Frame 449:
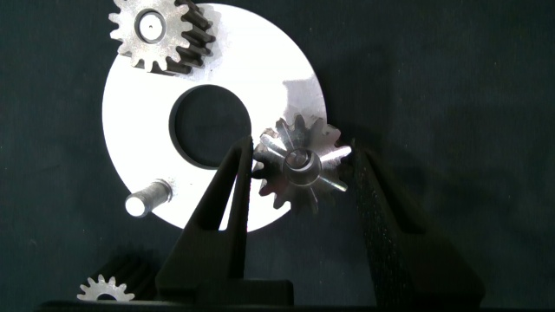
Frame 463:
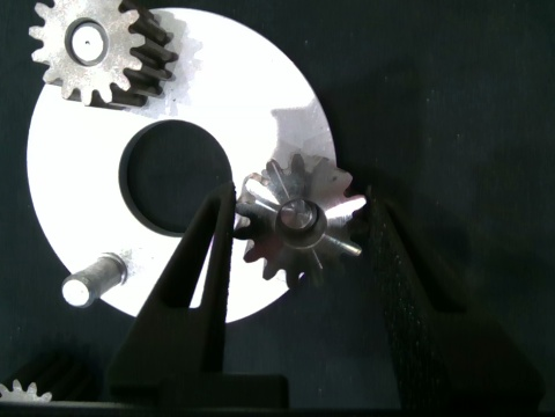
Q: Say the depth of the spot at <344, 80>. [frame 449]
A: 157 millimetres.
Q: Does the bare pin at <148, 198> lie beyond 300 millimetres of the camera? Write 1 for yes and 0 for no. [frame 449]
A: 0
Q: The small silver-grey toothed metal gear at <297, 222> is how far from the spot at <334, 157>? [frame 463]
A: 41 millimetres.
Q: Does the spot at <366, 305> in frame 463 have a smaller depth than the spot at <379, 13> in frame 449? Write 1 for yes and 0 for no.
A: 0
